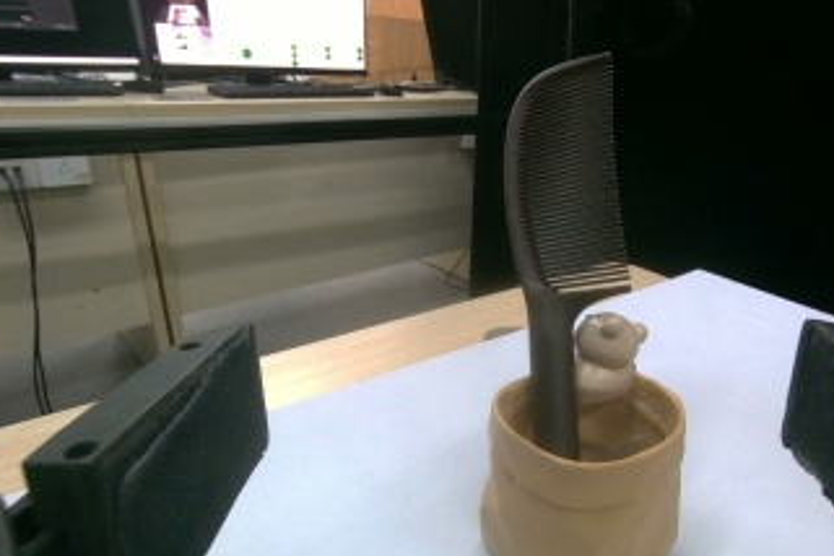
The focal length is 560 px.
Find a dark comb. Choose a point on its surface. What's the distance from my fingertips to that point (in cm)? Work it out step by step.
Where the fingertips would meet: at (519, 341), depth ~ 11.2 cm
Dark comb: at (562, 203), depth ~ 23.1 cm
Forward = object depth - fingertip depth = 23.1 - 11.2 = 11.9 cm
Right of the fingertips ~ 2.9 cm
Down from the fingertips ~ -4.9 cm
Straight-line distance = sqrt(forward**2 + right**2 + down**2) = sqrt(11.9**2 + 2.9**2 + (-4.9)**2) = 13.2 cm
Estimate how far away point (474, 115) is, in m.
1.243
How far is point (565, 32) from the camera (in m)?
1.259
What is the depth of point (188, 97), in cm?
125.4
